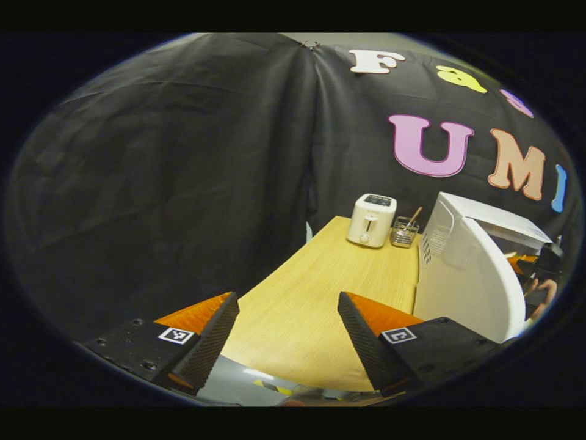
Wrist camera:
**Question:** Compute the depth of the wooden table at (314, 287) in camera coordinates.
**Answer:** around 39.5cm

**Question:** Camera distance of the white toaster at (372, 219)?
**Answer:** around 52.2cm

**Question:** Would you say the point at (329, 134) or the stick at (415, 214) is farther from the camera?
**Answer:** the point at (329, 134)

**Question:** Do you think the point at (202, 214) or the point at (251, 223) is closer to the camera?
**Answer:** the point at (202, 214)

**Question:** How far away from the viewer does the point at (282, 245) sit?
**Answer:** around 81.3cm

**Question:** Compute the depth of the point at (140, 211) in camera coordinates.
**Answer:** around 36.1cm

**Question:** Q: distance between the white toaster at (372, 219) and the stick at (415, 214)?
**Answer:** around 22.5cm

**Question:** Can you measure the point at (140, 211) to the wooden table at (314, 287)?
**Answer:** around 45.3cm

